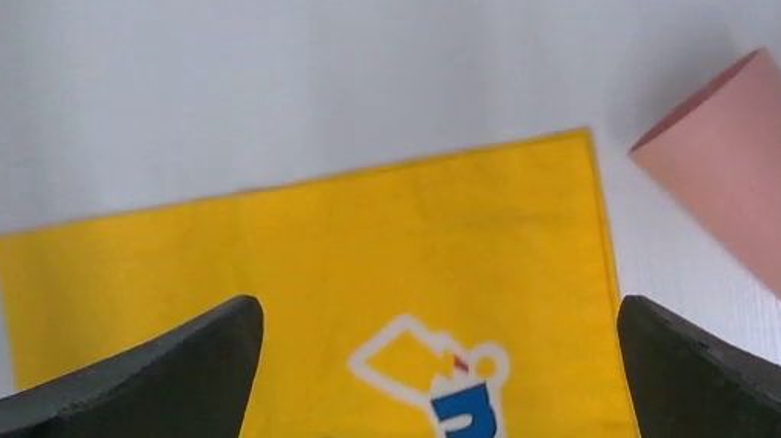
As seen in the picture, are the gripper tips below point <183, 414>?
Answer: no
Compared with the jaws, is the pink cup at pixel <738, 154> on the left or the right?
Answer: right
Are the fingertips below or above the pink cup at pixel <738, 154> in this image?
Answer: below
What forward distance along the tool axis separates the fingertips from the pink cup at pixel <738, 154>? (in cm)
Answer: 13
